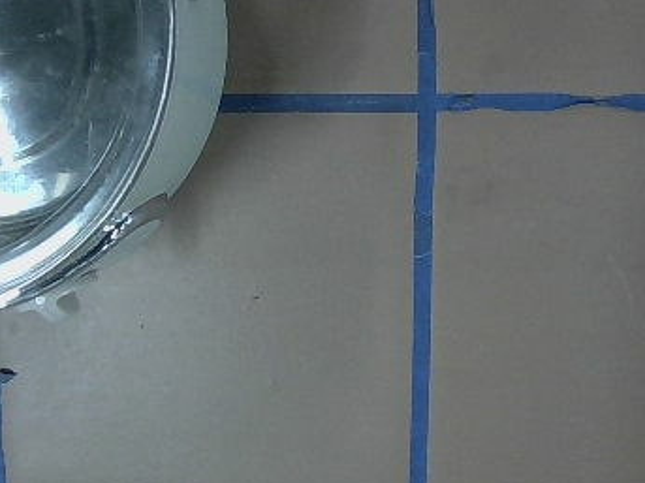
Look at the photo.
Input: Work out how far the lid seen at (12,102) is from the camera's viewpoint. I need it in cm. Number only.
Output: 38.5
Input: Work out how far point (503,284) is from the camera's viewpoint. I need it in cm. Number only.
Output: 48.5
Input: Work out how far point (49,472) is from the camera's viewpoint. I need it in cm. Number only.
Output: 51.8
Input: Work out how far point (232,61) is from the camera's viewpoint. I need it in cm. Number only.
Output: 46.6
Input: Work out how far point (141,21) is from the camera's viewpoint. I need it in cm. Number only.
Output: 34.2
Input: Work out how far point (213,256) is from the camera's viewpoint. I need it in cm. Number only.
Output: 48.8
